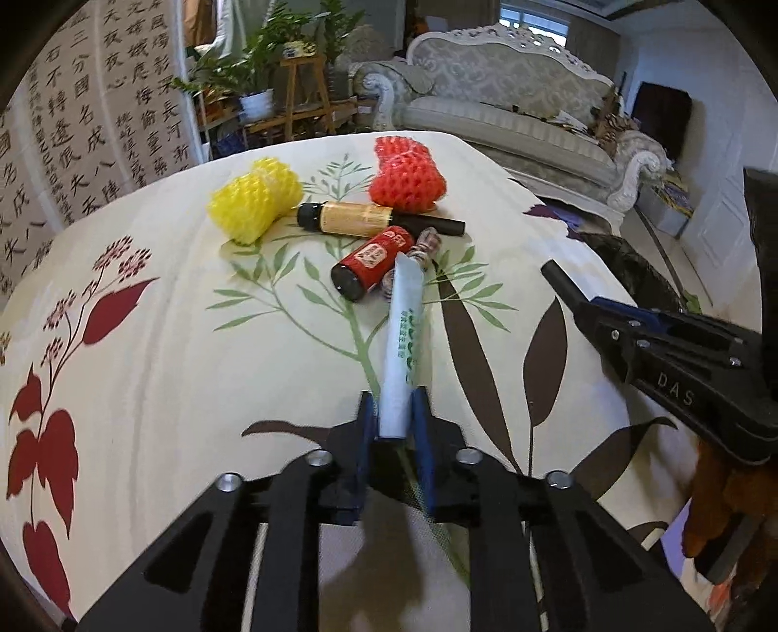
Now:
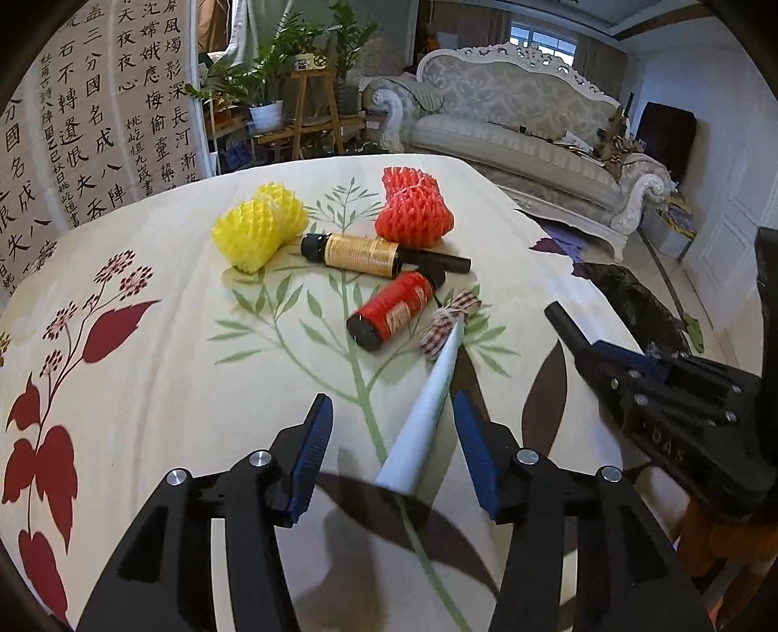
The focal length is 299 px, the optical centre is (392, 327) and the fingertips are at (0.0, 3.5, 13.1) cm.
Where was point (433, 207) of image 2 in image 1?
[425, 171]
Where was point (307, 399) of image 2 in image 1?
[308, 359]
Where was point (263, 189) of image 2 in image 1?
[258, 164]
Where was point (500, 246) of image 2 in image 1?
[494, 211]
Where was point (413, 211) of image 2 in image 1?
[406, 175]
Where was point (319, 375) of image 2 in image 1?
[318, 334]
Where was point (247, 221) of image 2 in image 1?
[243, 193]
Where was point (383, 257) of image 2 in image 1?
[377, 221]
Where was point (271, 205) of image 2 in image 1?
[266, 178]
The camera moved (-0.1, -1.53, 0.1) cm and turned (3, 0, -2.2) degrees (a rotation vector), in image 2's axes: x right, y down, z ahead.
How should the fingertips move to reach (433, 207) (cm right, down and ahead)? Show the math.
Match in image 1: (425, 171)
Lens distortion: too large to triangulate
Depth by eye ≈ 18.7 cm
Right of the camera ≈ 2.7 cm
Down from the camera ≈ -8.0 cm
Offset = (right, down, depth) - fingertips = (2.7, -8.0, 18.7) - (0.0, 3.5, 13.1) = (2.7, -11.5, 5.6) cm
Between the fingers? no
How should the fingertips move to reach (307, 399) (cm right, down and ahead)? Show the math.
Match in image 1: (308, 359)
Lens distortion: too large to triangulate
Depth by eye ≈ 14.2 cm
Right of the camera ≈ -4.3 cm
Down from the camera ≈ 3.6 cm
Offset = (right, down, depth) - fingertips = (-4.3, 3.6, 14.2) - (0.0, 3.5, 13.1) = (-4.3, 0.1, 1.1) cm
Between the fingers? maybe
